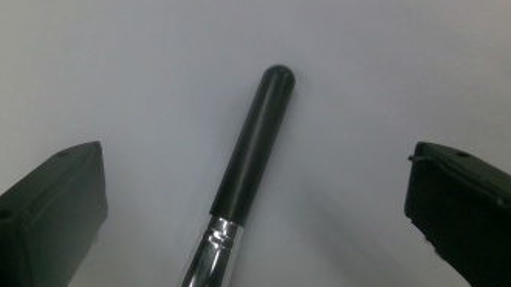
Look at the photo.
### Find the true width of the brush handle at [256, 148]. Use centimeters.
Close to 1.5 cm.

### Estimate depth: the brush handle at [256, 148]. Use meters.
Roughly 0.151 m.

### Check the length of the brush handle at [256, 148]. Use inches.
I'd say 2.9 in.

